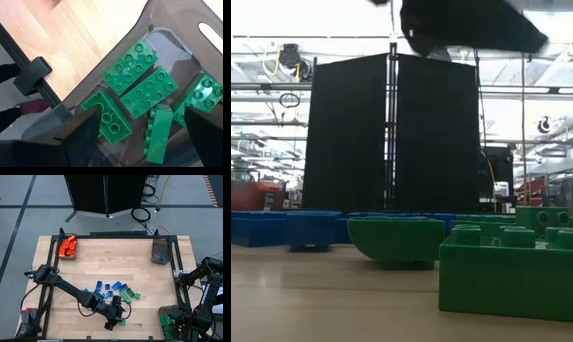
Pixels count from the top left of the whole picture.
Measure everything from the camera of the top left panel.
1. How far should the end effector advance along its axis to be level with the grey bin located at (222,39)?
It's 9.1 centimeters.
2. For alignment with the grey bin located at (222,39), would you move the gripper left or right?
Right.
